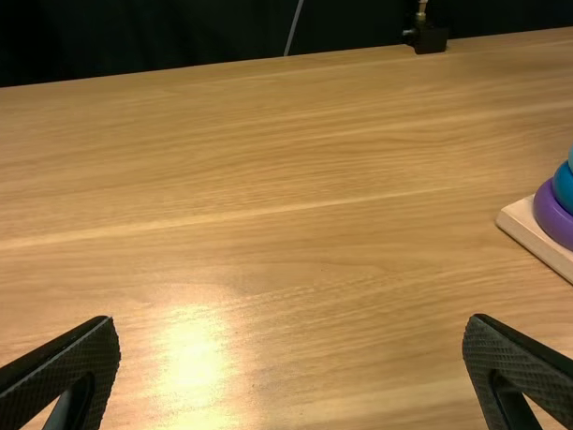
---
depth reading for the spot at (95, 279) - 11 inches
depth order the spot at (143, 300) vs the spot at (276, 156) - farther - The spot at (276, 156)
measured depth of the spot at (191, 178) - 14 inches
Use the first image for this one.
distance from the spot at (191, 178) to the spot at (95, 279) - 5 inches
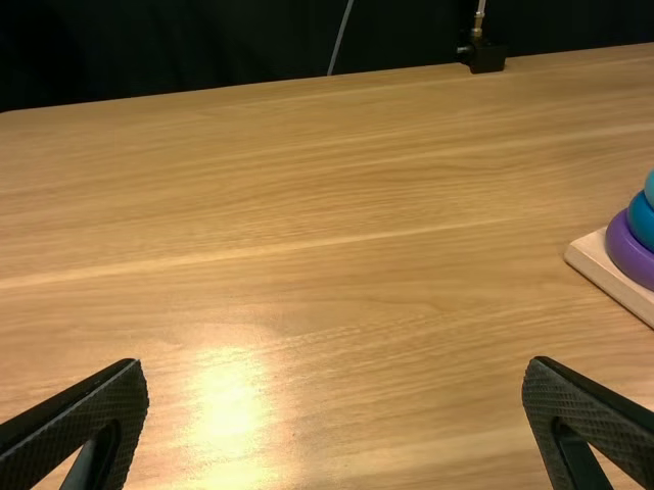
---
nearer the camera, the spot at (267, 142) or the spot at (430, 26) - The spot at (267, 142)
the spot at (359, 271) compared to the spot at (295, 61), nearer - The spot at (359, 271)
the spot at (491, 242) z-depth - 12 inches
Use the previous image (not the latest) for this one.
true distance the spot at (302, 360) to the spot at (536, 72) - 20 inches
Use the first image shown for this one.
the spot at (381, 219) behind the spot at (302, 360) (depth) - 3 inches
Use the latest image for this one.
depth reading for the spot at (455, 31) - 23 inches
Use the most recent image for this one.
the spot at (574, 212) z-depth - 13 inches
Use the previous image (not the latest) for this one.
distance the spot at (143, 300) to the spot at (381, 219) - 7 inches
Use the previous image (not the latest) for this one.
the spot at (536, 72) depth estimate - 19 inches
